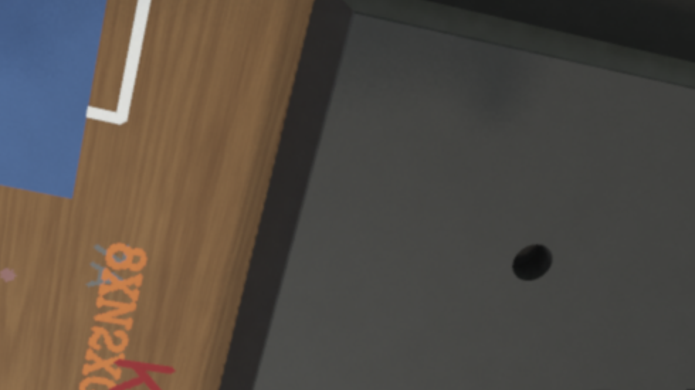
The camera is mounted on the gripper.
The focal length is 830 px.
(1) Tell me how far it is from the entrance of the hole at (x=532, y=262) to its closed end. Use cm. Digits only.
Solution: 0.9
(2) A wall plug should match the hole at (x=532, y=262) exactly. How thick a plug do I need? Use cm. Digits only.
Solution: 1.1
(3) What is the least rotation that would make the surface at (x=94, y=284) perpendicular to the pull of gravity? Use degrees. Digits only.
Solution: 0
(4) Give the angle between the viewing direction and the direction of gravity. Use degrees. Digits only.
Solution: 27
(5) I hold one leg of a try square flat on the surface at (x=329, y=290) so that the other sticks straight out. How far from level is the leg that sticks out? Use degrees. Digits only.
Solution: 90
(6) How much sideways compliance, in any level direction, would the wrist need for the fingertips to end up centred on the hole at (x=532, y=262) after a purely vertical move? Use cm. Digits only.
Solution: 6.6
